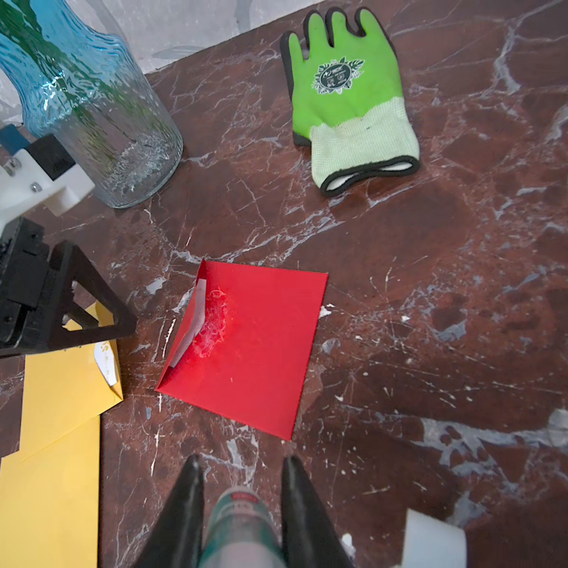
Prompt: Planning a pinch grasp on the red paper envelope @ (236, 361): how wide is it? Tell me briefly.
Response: Maybe 10.1cm.

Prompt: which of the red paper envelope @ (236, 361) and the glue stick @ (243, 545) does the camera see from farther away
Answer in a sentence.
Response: The red paper envelope is farther.

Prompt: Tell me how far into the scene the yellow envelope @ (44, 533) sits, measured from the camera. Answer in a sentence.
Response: I'd say 23.3cm.

